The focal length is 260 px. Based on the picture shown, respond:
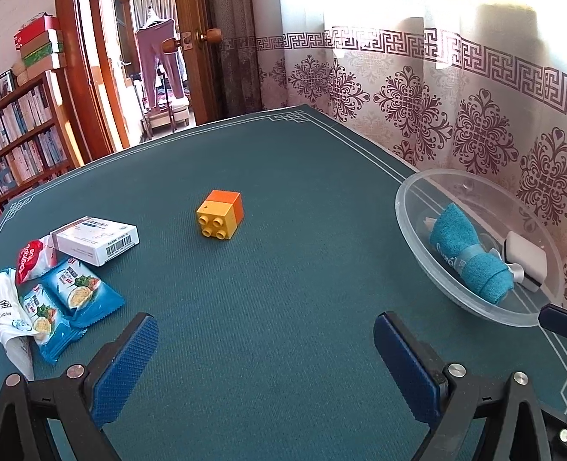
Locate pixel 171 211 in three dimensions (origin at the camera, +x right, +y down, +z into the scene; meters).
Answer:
(-0.136, -0.024, 0.301)

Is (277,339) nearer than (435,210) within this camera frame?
Yes

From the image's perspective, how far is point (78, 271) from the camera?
8.05 inches

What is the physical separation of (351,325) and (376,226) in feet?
0.397

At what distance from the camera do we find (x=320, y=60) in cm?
63.3

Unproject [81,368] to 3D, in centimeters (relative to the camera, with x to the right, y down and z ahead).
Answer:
(-6.5, 4.5, 5.8)

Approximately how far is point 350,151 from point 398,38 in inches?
10.30

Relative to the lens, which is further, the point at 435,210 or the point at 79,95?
the point at 79,95

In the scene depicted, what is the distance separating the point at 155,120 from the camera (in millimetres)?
2865

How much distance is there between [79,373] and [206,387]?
117mm

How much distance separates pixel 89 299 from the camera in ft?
0.597

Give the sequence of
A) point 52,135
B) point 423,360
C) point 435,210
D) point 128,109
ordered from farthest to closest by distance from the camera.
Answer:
point 128,109 > point 52,135 > point 435,210 > point 423,360

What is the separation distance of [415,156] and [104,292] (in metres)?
0.441

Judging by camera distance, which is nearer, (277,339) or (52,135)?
(277,339)

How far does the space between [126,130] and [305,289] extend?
2685 millimetres

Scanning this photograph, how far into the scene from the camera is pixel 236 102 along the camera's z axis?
97.2 cm

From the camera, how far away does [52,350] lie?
147mm

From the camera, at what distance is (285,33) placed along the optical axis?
0.583 m

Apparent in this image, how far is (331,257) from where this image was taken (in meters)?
0.240

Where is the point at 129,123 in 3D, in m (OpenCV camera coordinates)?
(-1.584, -1.130, 2.253)

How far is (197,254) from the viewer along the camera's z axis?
24.7cm

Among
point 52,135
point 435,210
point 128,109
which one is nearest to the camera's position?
point 435,210

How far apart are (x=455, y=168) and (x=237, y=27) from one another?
2.950 feet
